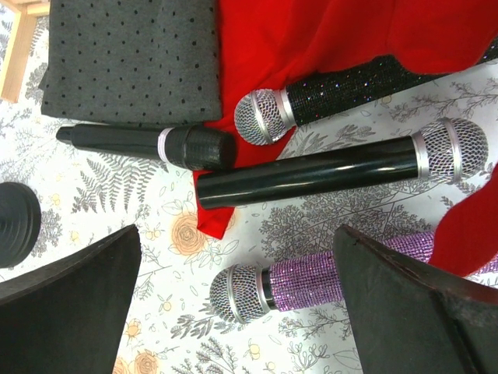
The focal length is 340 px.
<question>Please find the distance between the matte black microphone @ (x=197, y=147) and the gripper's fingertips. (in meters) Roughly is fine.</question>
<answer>0.18 m, roughly.</answer>
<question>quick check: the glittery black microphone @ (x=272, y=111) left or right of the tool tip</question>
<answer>Hmm, right.</answer>
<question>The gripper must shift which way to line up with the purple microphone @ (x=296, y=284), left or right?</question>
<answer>That's right.</answer>
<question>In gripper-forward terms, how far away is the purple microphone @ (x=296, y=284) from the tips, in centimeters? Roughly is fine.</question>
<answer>The purple microphone @ (x=296, y=284): 3 cm.</answer>
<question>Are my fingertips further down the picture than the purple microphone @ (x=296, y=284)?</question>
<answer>No.</answer>
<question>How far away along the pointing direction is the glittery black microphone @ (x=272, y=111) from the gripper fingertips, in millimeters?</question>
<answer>Looks like 156 mm.</answer>
